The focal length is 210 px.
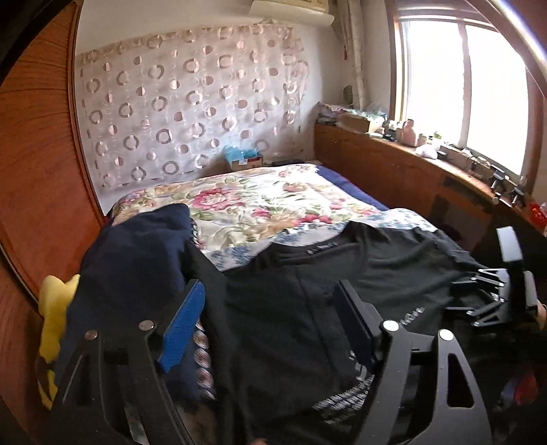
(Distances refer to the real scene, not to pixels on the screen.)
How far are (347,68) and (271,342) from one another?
2.515m

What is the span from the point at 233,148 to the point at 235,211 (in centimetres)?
114.3

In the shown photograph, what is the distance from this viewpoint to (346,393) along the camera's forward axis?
0.154m

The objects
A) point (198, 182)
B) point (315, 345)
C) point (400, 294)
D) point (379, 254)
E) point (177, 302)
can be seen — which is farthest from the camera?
point (198, 182)

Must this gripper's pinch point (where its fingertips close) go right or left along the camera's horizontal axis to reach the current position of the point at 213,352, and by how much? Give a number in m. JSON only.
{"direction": "left", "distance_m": 0.049}

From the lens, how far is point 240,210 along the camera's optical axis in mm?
970

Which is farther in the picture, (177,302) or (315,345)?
(315,345)

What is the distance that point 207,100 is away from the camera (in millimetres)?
1548

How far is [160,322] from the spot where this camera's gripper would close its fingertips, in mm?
73

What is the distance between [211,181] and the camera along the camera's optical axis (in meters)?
1.259

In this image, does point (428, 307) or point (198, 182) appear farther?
point (198, 182)

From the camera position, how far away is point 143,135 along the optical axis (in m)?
1.478

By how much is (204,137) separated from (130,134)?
0.702 metres

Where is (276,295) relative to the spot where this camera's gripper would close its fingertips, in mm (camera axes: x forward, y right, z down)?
(128, 11, 47)

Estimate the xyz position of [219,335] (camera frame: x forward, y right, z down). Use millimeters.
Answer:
(182, -46, 100)

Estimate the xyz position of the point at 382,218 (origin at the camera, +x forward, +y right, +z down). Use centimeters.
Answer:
(42.7, 25.7, -2.7)

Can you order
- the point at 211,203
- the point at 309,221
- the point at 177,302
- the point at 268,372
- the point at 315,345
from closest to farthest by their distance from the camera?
1. the point at 177,302
2. the point at 268,372
3. the point at 315,345
4. the point at 309,221
5. the point at 211,203

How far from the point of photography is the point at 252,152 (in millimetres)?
1891

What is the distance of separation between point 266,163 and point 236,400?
2.103 m

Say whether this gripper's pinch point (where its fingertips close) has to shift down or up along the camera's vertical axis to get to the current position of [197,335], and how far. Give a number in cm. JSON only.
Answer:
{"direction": "down", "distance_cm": 6.1}

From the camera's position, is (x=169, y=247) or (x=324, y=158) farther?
(x=324, y=158)

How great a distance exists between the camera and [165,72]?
4.092ft

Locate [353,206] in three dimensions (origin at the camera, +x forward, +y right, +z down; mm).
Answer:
(1004, 432, -120)

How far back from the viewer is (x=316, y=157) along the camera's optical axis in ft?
7.316

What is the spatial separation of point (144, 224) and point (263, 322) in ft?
0.691

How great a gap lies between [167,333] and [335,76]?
8.441ft

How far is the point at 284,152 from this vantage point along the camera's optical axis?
210.6 centimetres
